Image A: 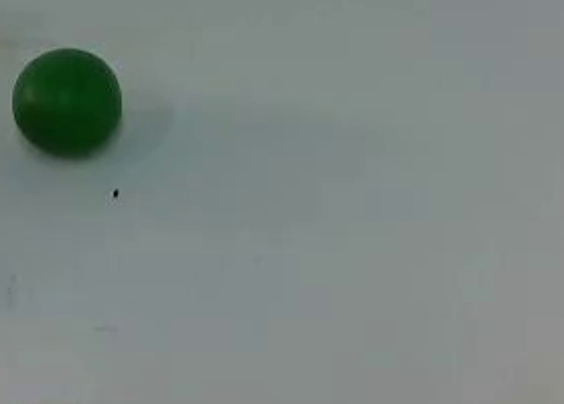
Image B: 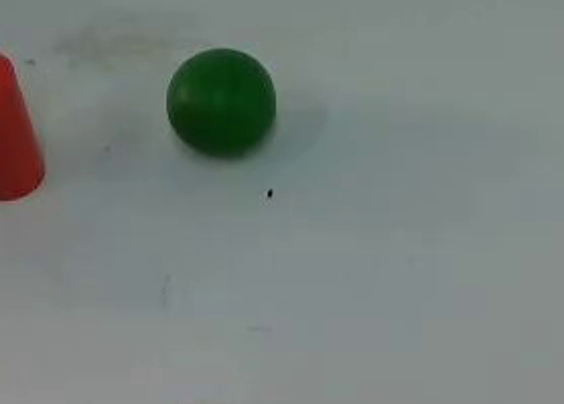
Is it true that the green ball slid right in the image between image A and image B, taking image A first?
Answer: yes
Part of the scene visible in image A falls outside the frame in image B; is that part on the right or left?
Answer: right
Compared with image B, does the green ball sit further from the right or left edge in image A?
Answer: right
